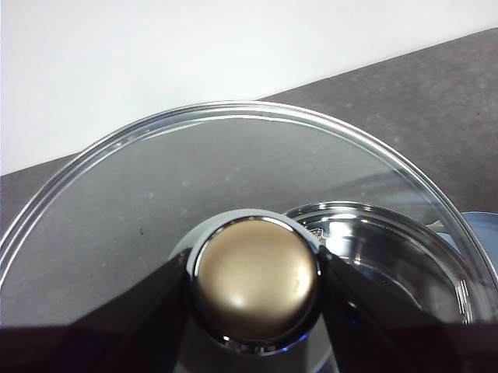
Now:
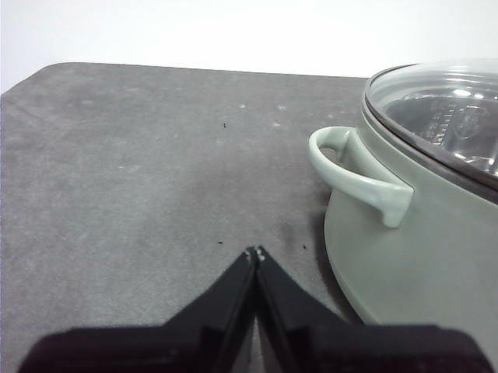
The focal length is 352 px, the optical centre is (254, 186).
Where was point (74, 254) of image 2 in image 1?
out of view
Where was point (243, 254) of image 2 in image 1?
on the gripper
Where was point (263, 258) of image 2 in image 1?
on the gripper
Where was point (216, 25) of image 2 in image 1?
[104, 113]
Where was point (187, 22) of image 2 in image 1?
[76, 120]
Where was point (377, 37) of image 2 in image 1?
[252, 75]
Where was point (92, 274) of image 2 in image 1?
out of view
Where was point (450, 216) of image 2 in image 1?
out of view
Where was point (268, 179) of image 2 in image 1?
hidden
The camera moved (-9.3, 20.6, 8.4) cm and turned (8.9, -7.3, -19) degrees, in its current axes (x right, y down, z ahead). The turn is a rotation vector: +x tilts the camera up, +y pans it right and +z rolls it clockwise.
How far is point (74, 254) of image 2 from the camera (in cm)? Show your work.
Same point in image 1: out of view, so can't triangulate
Estimated depth: about 28.0 cm
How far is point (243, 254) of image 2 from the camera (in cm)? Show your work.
Same point in image 1: it moves with the camera, so can't triangulate
Estimated depth: about 12.2 cm
